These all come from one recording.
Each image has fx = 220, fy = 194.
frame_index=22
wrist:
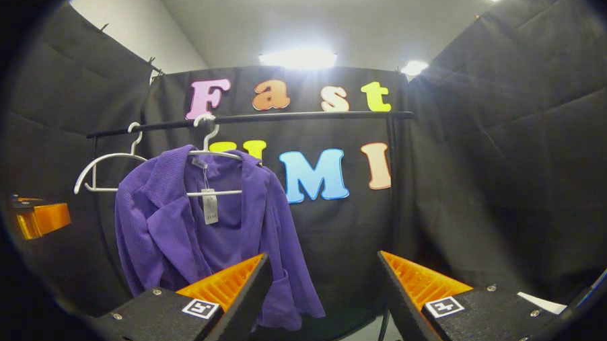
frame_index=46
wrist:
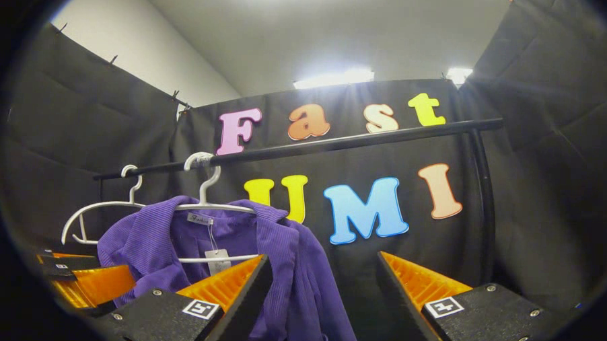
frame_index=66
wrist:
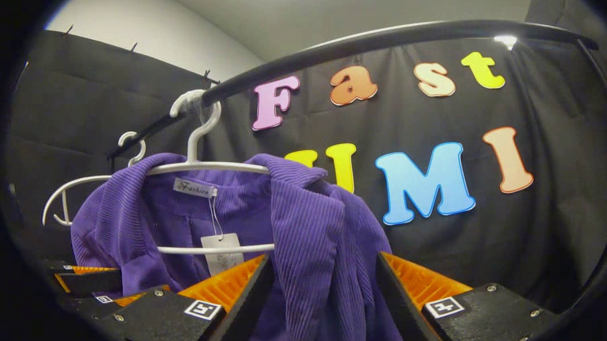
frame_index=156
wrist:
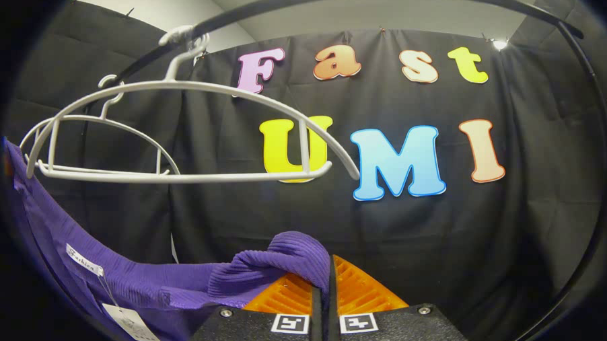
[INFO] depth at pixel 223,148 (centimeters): 98
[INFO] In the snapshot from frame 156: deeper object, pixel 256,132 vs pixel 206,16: pixel 206,16
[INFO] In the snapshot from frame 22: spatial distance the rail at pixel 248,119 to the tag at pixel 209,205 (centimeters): 25
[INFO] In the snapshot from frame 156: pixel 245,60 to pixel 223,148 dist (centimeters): 58
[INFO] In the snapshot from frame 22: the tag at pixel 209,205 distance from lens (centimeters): 48
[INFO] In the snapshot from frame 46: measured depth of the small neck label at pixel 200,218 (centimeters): 34
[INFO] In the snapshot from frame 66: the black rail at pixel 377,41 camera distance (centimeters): 12
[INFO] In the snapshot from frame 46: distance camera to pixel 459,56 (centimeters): 199
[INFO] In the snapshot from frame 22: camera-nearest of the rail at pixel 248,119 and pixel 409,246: rail at pixel 248,119
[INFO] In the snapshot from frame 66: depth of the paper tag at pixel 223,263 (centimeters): 23
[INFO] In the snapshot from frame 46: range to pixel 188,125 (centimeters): 128
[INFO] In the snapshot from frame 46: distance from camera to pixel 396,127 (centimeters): 106
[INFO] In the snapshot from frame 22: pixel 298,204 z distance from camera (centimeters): 115
